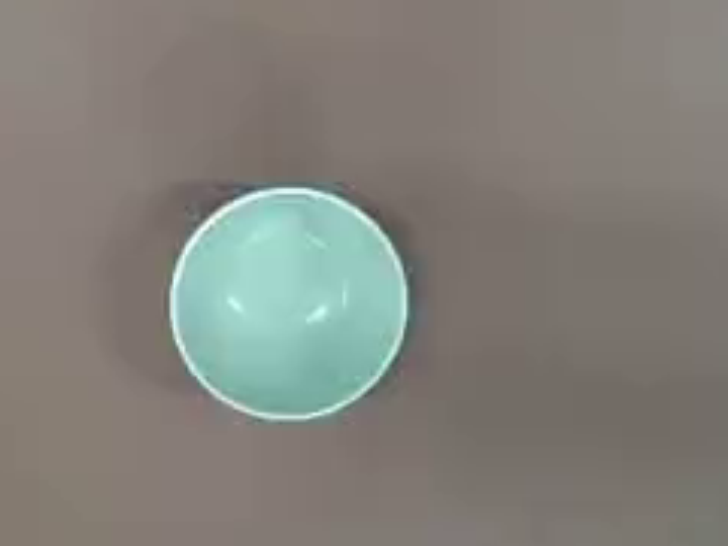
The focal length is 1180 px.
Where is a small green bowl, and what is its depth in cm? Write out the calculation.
Location: (289, 280)
Edges: (171, 304), (407, 304)
Span in pixels = 407 - 171 = 236 px
Real span ≈ 12.3 cm
Depth = focal length * real span / span in pixels = 1180 * 12.3 / 236 = 61.5 cm
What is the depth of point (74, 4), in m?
0.632
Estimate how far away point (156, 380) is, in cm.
65.6
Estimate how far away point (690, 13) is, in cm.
63.2
